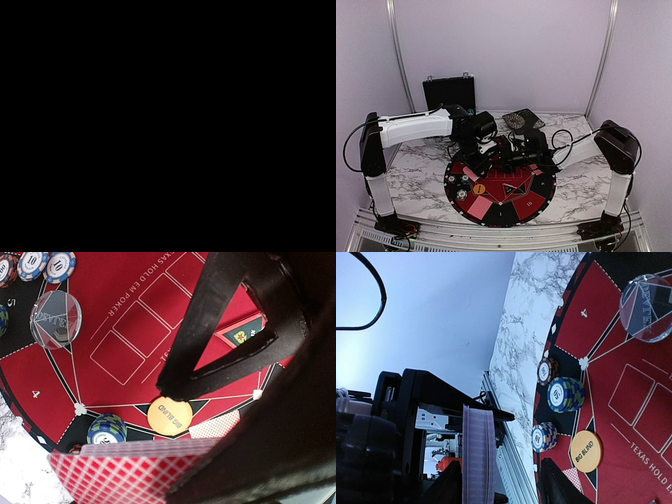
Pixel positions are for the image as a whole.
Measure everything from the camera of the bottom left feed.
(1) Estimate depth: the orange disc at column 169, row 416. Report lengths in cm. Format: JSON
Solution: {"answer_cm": 18.8}
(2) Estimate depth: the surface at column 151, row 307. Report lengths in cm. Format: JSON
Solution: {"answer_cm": 15.7}
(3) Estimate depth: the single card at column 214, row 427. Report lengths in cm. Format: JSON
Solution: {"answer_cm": 20.2}
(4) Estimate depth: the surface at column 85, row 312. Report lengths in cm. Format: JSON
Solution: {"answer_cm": 15.2}
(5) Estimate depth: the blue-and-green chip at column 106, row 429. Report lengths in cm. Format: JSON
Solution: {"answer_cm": 16.0}
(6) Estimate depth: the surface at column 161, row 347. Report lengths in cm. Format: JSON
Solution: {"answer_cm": 16.9}
